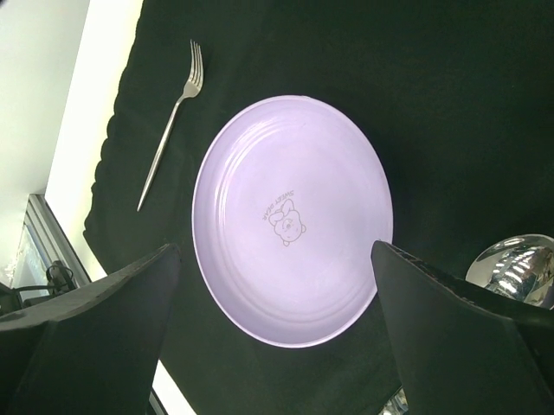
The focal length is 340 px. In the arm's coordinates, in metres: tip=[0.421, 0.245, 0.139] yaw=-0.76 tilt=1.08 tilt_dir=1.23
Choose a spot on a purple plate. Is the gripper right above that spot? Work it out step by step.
Purple plate: pixel (293, 207)
Spot straight below the gripper: (375, 243)
Error right in the picture ≈ -0.070 m
Error up in the picture ≈ 0.029 m
Picture right, in the arm's axes = (cos(yaw), sin(yaw)) = (cos(-0.76), sin(-0.76)) = (0.725, -0.689)
Picture up, in the arm's axes = (-sin(yaw), cos(yaw)) = (0.689, 0.725)
Move = error right · picture right + error up · picture up = -0.070 · (0.725, -0.689) + 0.029 · (0.689, 0.725) = (-0.031, 0.069) m
Target = tip + move = (0.421, 0.245) + (-0.031, 0.069) = (0.390, 0.314) m
Distance to move = √((-0.031)² + 0.069²) = 0.076 m
Lined up (within 0.02 m)? 0.076 ≥ 0.02, so no
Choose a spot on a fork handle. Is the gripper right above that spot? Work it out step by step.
Fork handle: pixel (158, 155)
Spot straight below the gripper: (375, 243)
Error right in the picture ≈ -0.269 m
Error up in the picture ≈ 0.102 m
Picture right, in the arm's axes = (cos(yaw), sin(yaw)) = (cos(-0.76), sin(-0.76)) = (0.725, -0.689)
Picture up, in the arm's axes = (-sin(yaw), cos(yaw)) = (0.689, 0.725)
Move = error right · picture right + error up · picture up = -0.269 · (0.725, -0.689) + 0.102 · (0.689, 0.725) = (-0.125, 0.259) m
Target = tip + move = (0.421, 0.245) + (-0.125, 0.259) = (0.296, 0.504) m
Distance to move = √((-0.125)² + 0.259²) = 0.288 m
Lined up (within 0.02 m)? 0.288 ≥ 0.02, so no
